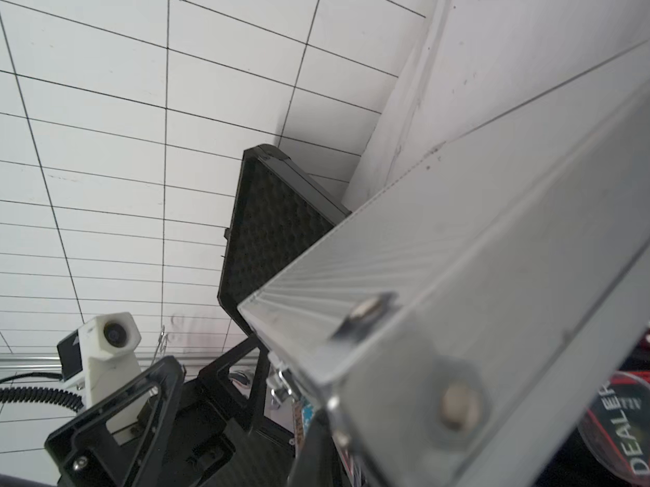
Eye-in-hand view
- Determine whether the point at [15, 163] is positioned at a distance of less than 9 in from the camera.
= no
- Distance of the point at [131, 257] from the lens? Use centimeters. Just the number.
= 69.6
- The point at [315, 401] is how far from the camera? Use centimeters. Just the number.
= 7.6
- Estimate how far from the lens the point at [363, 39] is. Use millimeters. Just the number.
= 444
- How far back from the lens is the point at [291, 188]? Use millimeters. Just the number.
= 460
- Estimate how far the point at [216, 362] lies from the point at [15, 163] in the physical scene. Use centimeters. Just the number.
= 47.8
